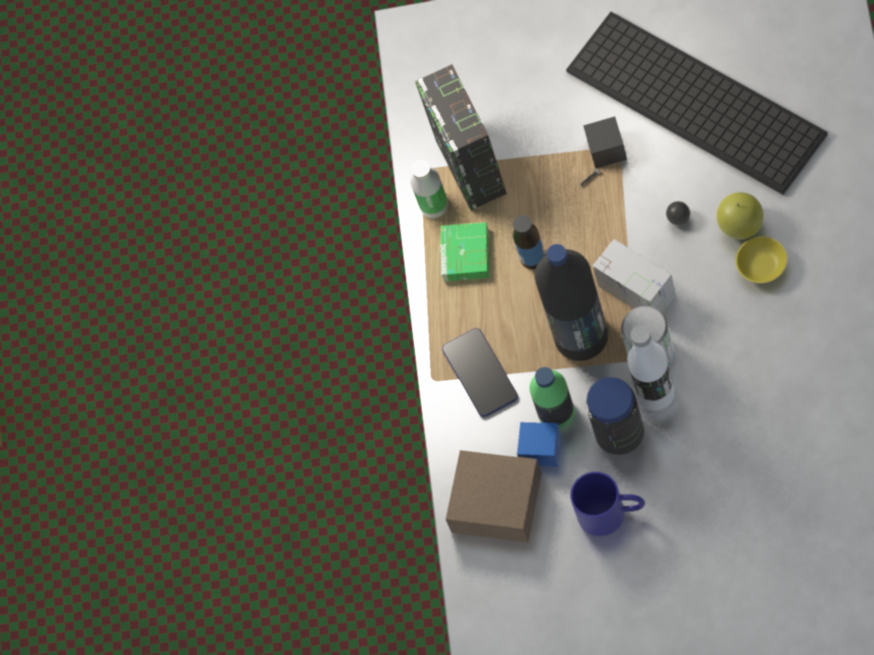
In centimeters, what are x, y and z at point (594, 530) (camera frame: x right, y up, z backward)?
(24.5, -31.5, -524.1)

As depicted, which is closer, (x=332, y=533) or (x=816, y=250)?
(x=816, y=250)

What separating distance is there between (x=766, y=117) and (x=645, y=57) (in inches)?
9.20

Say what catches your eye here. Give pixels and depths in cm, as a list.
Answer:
- phone (480, 373): 540.3 cm
- jar (614, 415): 519.0 cm

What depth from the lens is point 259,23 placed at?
662.8cm

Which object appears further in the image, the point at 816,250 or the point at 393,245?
the point at 393,245

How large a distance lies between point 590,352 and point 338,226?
115.3 centimetres

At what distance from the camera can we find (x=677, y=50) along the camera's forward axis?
558.1 cm

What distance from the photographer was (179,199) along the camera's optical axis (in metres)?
6.493

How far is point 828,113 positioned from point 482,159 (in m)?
0.580

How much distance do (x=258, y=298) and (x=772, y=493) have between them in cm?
145.5

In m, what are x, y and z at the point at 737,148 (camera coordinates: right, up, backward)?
(0.490, 0.291, -5.488)

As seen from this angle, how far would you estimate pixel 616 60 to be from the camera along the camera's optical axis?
5591 mm

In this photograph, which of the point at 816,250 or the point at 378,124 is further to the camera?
the point at 378,124

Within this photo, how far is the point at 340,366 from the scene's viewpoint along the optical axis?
6.292 metres

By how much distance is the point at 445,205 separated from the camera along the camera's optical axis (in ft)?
18.143

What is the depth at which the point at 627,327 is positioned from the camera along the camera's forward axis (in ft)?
17.329

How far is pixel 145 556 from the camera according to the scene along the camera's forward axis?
6.196 m
